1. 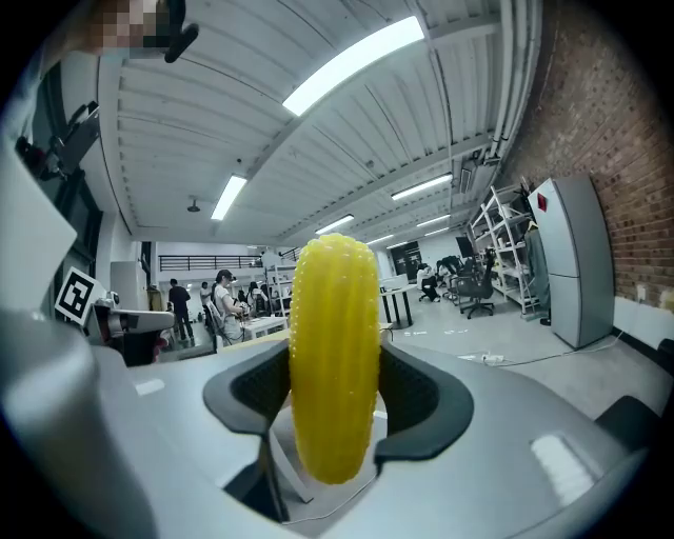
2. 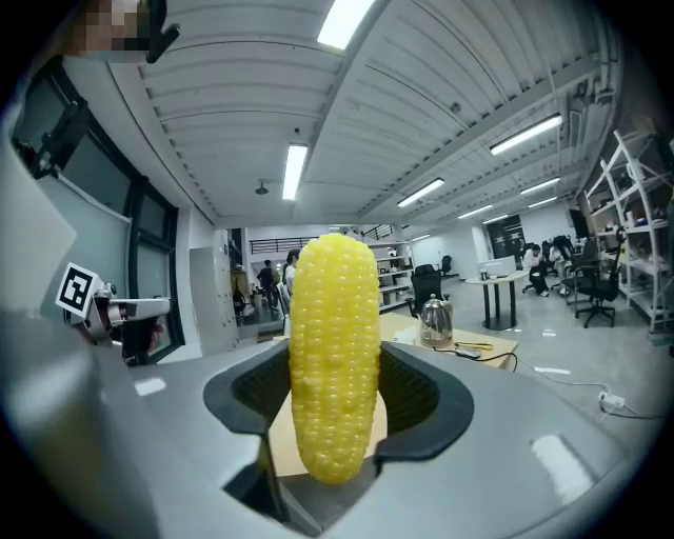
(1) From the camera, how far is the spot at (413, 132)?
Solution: About 1.66 m
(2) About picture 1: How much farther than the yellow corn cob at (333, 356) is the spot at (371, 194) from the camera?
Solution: About 2.86 m
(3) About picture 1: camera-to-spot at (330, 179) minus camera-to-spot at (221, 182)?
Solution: About 0.68 m
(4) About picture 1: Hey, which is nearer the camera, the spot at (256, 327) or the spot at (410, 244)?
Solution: The spot at (256, 327)
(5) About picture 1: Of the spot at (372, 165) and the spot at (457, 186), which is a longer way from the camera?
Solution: The spot at (457, 186)
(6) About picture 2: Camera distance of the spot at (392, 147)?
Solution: About 1.98 m
